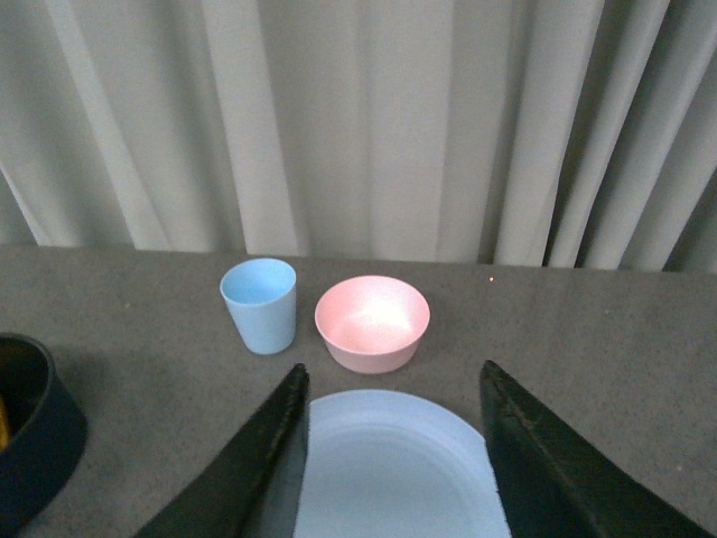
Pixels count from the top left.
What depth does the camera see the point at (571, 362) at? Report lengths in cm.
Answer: Roughly 47 cm.
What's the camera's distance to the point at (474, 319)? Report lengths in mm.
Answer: Maybe 530 mm.
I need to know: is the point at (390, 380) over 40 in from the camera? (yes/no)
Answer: No
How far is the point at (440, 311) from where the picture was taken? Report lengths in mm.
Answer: The camera is 544 mm from the point at (440, 311).
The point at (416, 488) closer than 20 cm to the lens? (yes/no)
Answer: No
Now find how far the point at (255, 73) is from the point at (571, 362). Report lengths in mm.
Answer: Close to 463 mm.
